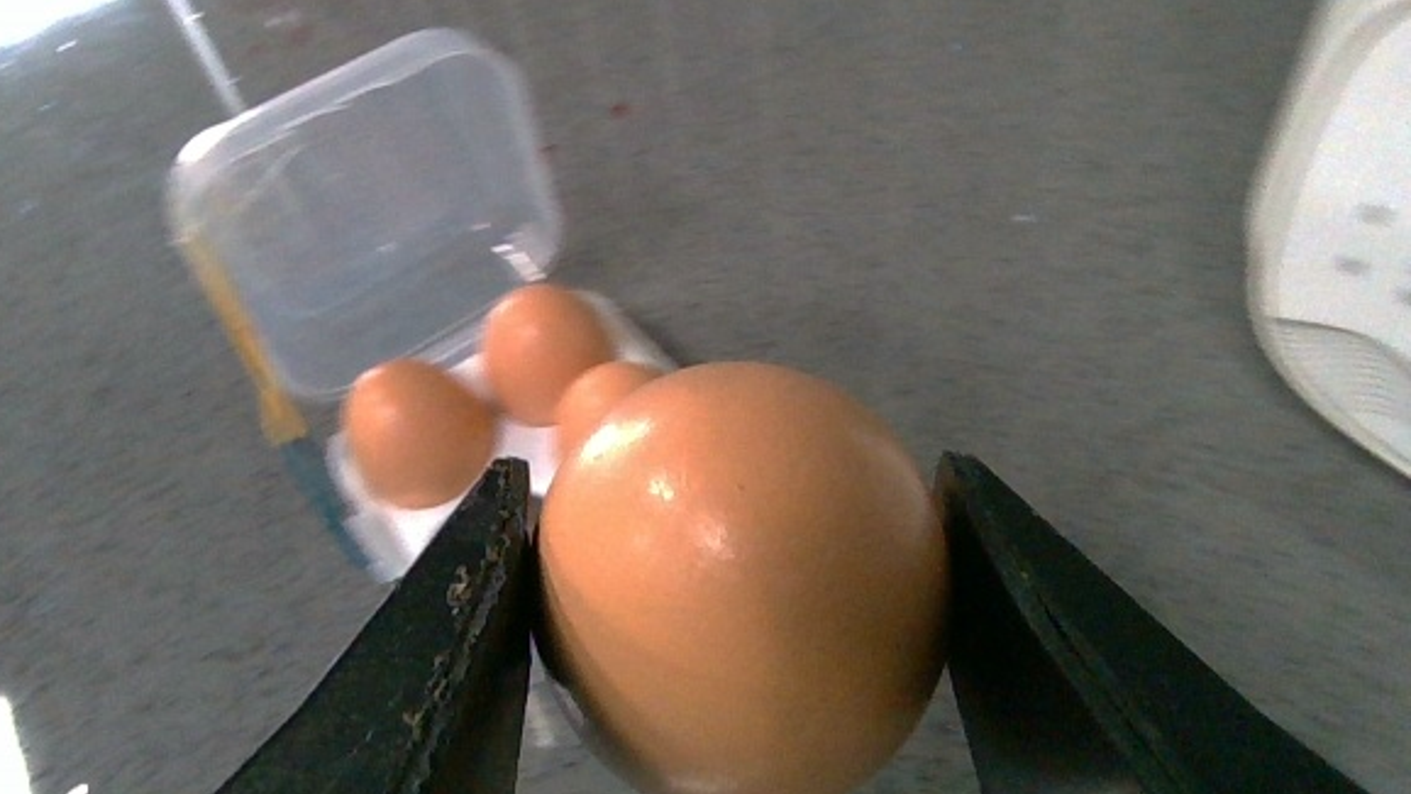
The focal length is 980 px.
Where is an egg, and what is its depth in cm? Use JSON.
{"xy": [740, 614], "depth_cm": 7.9}
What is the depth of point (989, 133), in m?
0.409
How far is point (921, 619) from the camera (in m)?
0.084
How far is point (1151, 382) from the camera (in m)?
0.299
